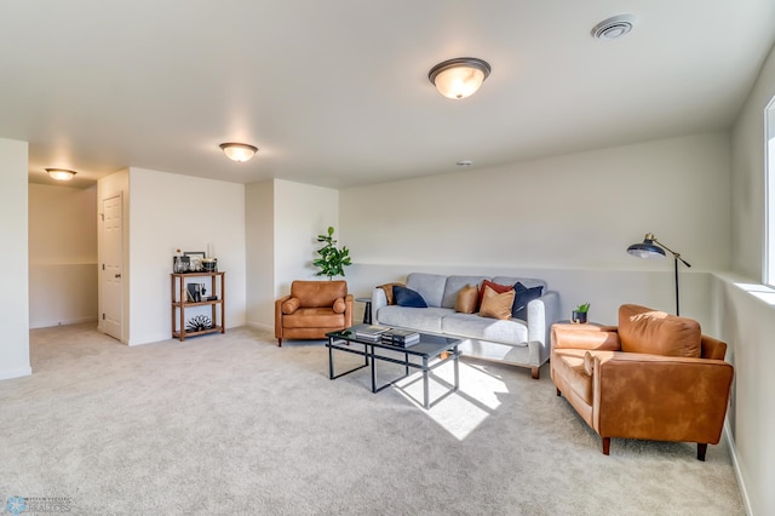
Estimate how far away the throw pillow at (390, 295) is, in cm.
520.3
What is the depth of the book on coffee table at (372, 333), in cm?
362.7
